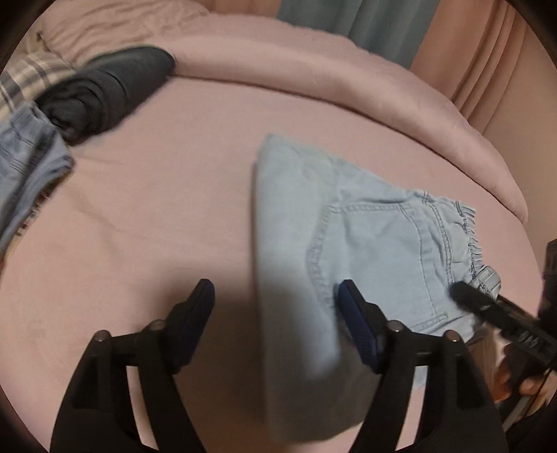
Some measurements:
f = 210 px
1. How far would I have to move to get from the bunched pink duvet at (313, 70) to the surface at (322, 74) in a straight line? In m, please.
Close to 0.018 metres.
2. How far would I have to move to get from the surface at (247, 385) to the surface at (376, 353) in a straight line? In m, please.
Close to 0.082 metres.
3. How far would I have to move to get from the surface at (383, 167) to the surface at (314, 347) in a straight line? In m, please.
Close to 0.245 metres.
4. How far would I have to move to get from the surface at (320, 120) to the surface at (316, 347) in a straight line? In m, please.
Close to 0.296 metres.
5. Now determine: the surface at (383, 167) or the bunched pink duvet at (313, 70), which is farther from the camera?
I'd go with the bunched pink duvet at (313, 70).
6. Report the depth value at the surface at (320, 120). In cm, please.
The surface at (320, 120) sits about 28.6 centimetres away.
